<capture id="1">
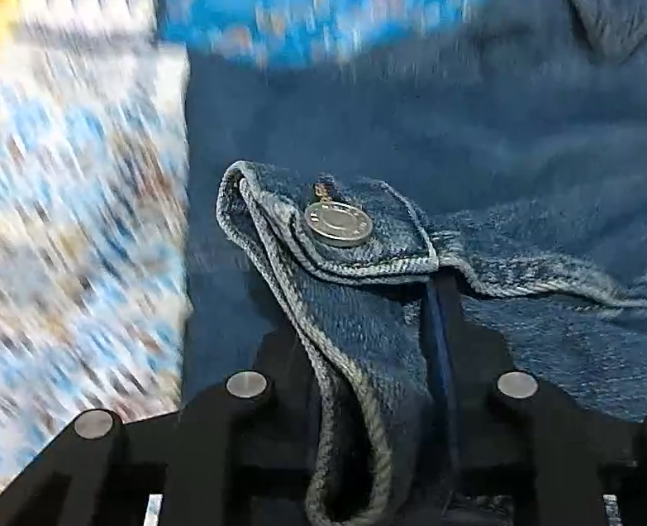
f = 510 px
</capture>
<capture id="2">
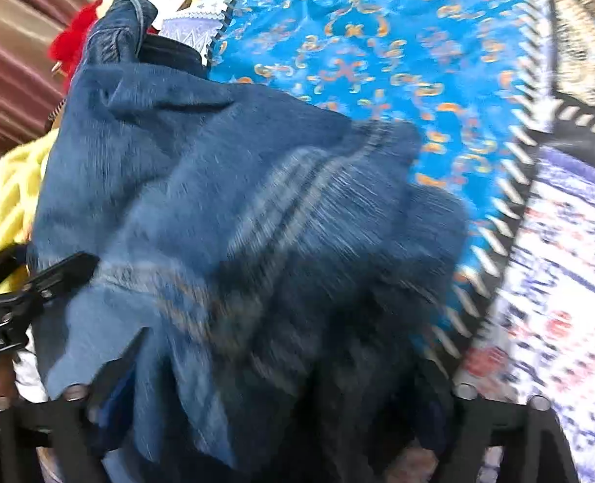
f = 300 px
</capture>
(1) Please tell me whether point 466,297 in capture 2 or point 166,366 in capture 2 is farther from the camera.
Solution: point 466,297 in capture 2
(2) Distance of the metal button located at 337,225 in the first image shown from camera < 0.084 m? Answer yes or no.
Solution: No.
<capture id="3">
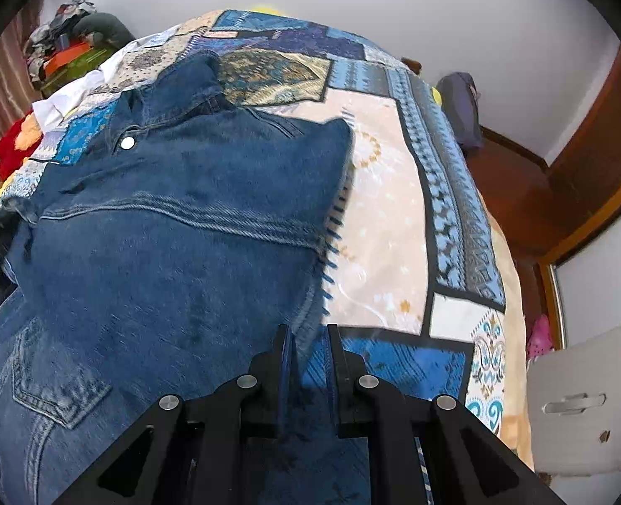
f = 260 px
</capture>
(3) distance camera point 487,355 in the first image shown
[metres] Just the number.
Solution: 0.093
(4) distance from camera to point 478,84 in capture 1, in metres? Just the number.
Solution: 0.214
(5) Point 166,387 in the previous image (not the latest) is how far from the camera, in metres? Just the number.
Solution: 0.080
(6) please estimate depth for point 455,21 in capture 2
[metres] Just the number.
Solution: 0.120
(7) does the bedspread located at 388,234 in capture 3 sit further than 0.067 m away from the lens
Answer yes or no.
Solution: Yes.
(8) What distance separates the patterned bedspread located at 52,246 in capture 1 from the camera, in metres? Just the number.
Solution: 0.185
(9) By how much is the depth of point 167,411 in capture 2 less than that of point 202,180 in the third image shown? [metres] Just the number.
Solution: 0.093
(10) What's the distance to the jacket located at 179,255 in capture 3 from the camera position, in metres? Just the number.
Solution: 0.131
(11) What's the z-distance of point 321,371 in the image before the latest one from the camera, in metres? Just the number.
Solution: 0.085
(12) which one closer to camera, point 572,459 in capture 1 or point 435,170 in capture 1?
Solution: point 572,459 in capture 1
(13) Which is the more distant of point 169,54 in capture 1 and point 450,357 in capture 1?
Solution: point 169,54 in capture 1
